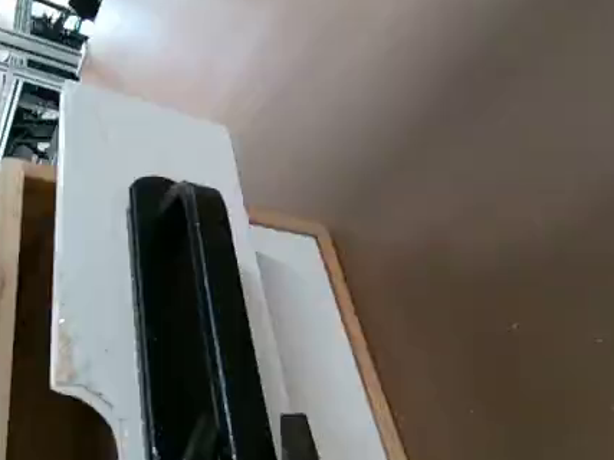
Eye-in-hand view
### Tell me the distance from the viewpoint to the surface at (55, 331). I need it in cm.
roughly 17.5 cm

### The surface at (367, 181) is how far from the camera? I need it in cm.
roughly 36.9 cm

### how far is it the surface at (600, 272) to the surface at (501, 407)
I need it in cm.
roughly 7.7 cm

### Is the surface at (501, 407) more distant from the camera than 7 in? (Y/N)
Y

